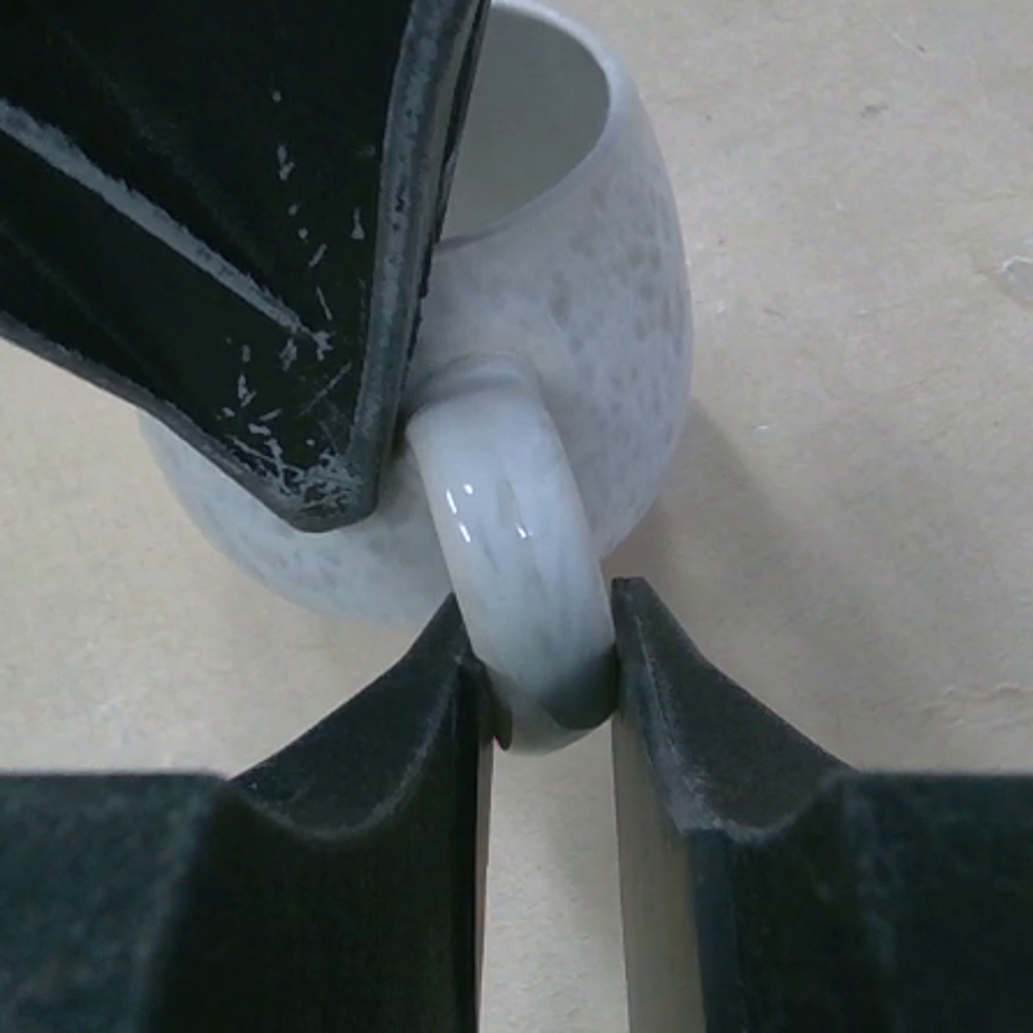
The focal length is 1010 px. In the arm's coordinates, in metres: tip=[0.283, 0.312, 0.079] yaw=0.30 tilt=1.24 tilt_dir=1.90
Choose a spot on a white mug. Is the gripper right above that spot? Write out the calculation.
White mug: at (550, 360)
Where the gripper would land: (554, 596)
Gap right in the image ~ 0.002 m
Gap up in the image ~ 0.026 m
Image right, in the arm's axes = (cos(yaw), sin(yaw)) = (cos(0.30), sin(0.30)) = (0.955, 0.296)
Image up, in the arm's axes = (-sin(yaw), cos(yaw)) = (-0.296, 0.955)
Move = gap right * image right + gap up * image up = 0.002 * (0.955, 0.296) + 0.026 * (-0.296, 0.955) = (-0.006, 0.025) m
New position = tip + move = (0.283, 0.312) + (-0.006, 0.025) = (0.277, 0.337) m
Distance to move = sqrt((-0.006)**2 + 0.025**2) = 0.026 m
Lined up (within 0.02 m)? 0.026 >= 0.02, so no
